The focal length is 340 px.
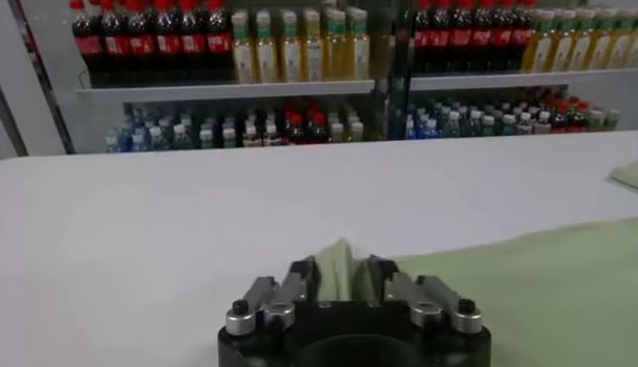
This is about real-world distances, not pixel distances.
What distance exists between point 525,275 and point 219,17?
3.359 feet

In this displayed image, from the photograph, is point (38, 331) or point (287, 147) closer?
point (38, 331)

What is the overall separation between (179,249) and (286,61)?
906 mm

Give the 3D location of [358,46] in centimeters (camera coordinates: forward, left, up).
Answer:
(105.8, -12.4, 42.7)

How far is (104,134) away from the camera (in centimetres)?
112.2

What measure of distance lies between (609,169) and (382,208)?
26.6cm

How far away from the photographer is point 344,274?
23.6cm

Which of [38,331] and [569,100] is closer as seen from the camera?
[38,331]

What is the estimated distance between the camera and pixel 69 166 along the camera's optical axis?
14.33 inches

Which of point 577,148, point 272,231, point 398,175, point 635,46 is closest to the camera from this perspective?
point 272,231

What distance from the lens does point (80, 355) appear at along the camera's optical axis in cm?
17.9

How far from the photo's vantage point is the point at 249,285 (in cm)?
22.1

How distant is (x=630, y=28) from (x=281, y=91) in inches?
47.15

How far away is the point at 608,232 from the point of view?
263 millimetres

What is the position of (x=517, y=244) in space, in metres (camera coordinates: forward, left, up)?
(0.256, -0.152, -0.046)

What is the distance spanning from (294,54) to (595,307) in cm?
99.3

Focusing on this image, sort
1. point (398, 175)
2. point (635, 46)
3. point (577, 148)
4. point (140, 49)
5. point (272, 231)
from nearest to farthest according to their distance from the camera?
point (272, 231) → point (398, 175) → point (577, 148) → point (140, 49) → point (635, 46)

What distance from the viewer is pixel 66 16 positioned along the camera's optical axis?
977 millimetres

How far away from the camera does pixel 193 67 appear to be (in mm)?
1033

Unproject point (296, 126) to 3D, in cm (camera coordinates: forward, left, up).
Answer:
(114.4, 7.4, 18.9)

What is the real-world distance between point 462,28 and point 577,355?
3.673 ft

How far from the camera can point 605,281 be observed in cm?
22.6

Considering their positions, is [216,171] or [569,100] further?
[569,100]
